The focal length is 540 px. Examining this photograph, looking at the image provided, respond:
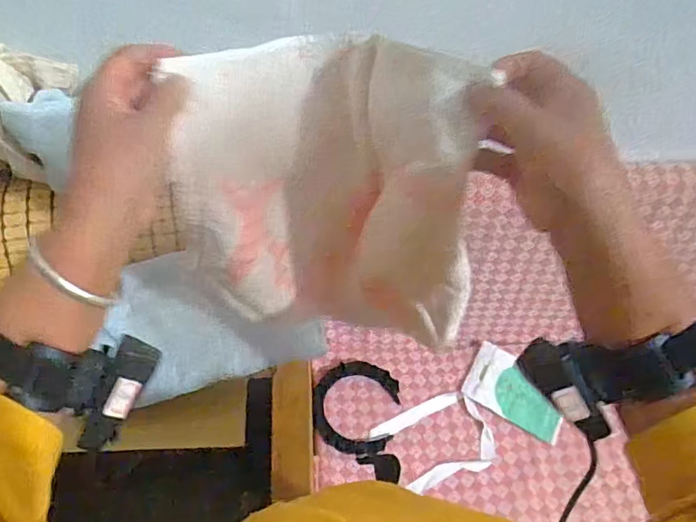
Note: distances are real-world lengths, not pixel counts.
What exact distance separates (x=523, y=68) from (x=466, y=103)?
0.147 feet

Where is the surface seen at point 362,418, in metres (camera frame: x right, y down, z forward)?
(0.028, 0.316, 1.090)

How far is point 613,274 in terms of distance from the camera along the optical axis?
1.116ft

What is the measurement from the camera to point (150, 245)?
70.6 cm

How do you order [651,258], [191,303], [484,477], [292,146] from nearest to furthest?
[651,258] → [292,146] → [191,303] → [484,477]

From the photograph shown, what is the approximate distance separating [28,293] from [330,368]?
886mm

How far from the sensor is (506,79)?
0.37 metres

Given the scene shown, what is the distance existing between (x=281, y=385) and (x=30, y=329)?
714mm

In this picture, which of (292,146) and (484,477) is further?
(484,477)

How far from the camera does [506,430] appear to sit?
111.5 centimetres

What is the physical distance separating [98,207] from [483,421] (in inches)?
38.68

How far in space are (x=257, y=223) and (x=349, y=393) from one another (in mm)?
724

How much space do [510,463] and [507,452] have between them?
0.02 metres

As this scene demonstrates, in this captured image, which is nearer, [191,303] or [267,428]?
[191,303]

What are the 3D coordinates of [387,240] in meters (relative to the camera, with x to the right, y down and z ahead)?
(0.035, -0.019, 0.490)

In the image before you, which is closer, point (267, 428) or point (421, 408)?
point (267, 428)

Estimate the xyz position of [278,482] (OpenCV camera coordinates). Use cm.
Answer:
(-11.9, 37.7, 91.5)

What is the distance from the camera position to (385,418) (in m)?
1.10

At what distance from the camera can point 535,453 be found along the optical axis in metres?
1.08

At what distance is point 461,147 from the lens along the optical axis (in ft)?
1.20

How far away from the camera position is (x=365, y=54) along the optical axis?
44.8 centimetres

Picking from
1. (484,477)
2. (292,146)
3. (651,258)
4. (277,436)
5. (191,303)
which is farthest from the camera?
(484,477)

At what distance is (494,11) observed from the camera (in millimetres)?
1370
